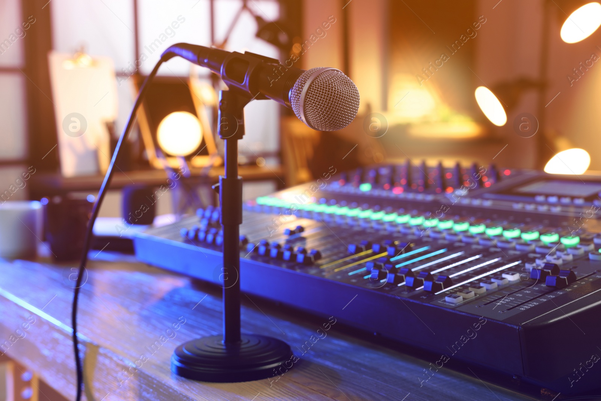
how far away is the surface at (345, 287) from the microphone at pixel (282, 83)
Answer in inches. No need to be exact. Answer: Approx. 10 in
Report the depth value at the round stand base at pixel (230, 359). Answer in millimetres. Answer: Approx. 935 mm
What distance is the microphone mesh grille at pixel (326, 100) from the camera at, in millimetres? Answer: Approx. 838 mm
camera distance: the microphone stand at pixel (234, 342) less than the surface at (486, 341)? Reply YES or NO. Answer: NO
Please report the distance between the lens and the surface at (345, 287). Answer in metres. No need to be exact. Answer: Approx. 0.98 m
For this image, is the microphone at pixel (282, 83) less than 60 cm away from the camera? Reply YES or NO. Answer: NO
